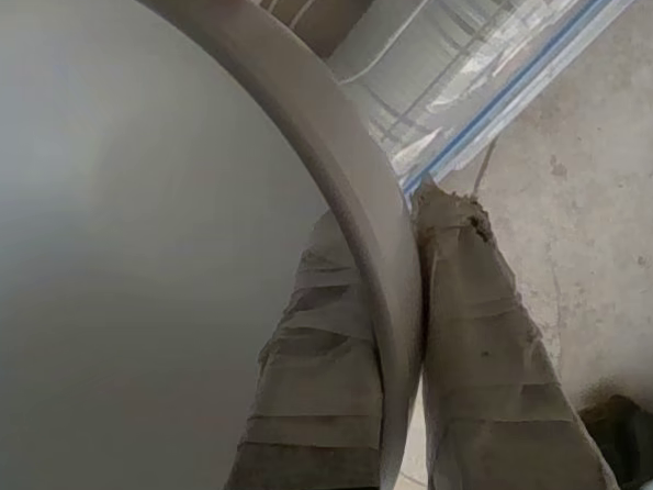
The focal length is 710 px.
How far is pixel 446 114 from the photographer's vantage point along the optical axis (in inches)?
13.87

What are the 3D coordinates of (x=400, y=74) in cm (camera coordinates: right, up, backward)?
(3.8, 8.7, -35.9)

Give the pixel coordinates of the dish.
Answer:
[17, 240]

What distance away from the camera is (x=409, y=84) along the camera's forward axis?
357 mm

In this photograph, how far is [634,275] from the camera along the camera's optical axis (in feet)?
2.15

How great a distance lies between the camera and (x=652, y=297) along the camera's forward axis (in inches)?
25.97

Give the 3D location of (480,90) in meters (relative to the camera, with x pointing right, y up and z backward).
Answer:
(0.075, 0.075, -0.343)

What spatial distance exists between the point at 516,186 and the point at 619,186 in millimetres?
91

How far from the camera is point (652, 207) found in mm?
622

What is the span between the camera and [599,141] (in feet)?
2.01

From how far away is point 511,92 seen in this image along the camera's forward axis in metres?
0.34

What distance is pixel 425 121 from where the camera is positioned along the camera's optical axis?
1.173ft
